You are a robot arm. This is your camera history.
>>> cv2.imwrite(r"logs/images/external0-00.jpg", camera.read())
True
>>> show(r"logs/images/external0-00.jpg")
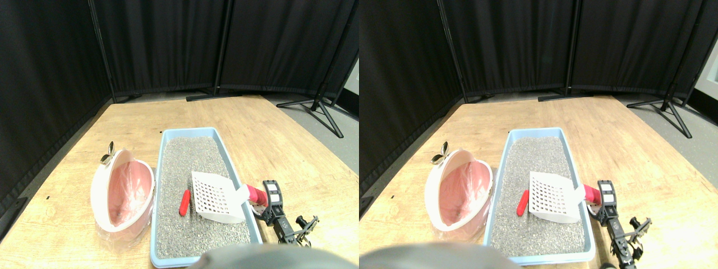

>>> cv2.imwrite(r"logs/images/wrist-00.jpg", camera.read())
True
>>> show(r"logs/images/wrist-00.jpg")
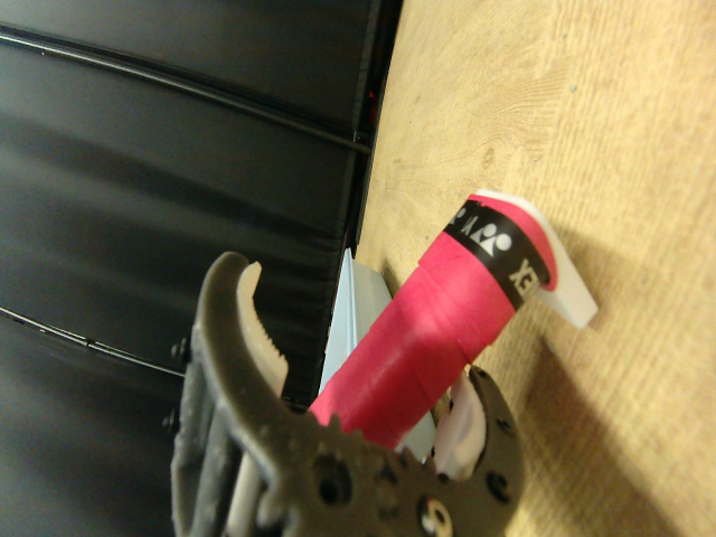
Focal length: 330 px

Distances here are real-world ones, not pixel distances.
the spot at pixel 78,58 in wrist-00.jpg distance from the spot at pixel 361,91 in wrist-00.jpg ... 0.56 m
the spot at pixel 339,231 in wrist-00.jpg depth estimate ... 0.75 m
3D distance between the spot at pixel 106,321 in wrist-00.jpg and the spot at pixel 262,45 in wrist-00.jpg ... 0.69 m
